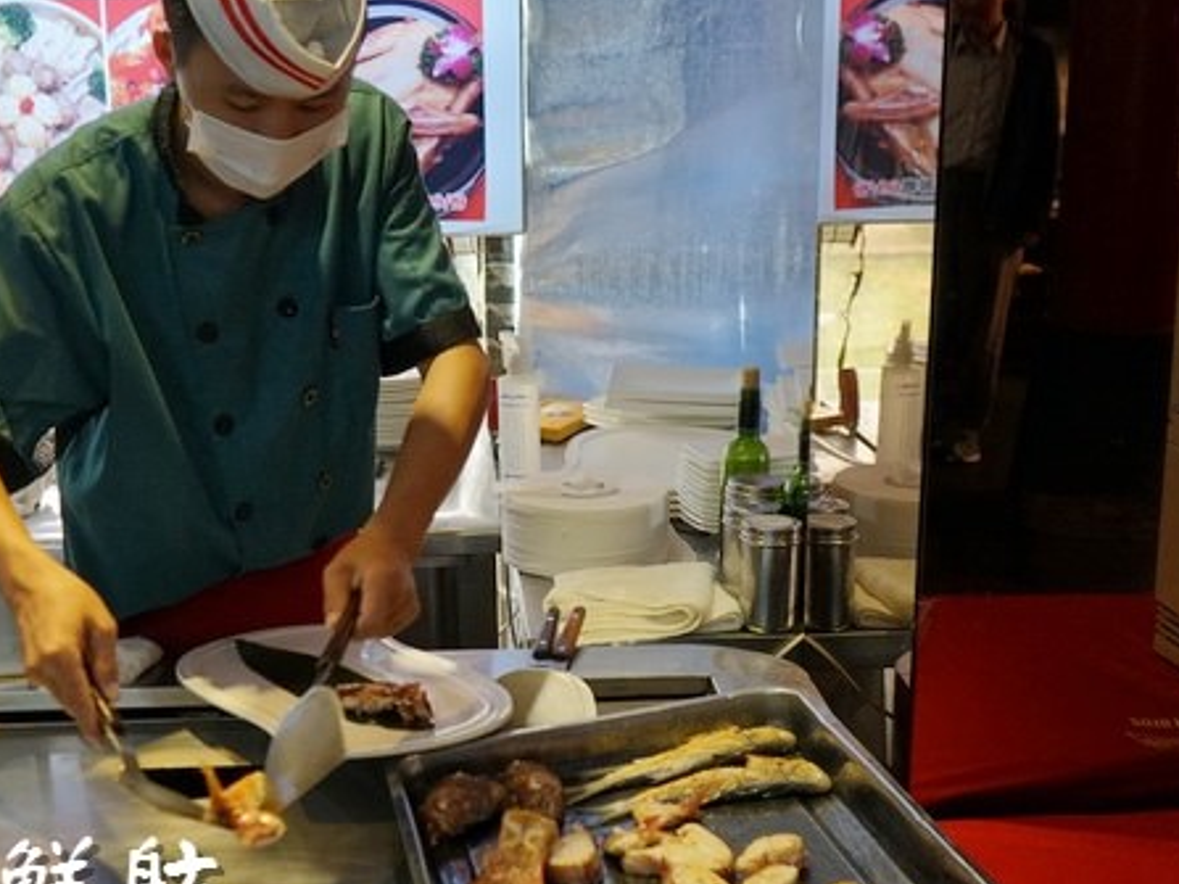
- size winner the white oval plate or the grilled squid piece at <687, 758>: white oval plate
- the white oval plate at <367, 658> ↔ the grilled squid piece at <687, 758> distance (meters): 0.31
